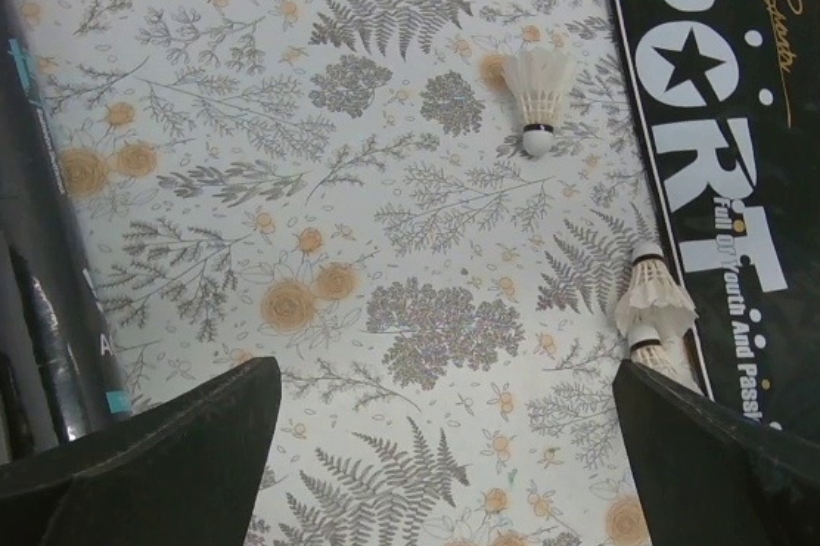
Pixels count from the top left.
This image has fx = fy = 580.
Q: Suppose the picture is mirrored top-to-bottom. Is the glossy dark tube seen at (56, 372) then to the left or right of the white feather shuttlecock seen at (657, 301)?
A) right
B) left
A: B
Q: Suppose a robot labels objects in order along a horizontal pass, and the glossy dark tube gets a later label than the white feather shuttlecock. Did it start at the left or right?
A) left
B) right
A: B
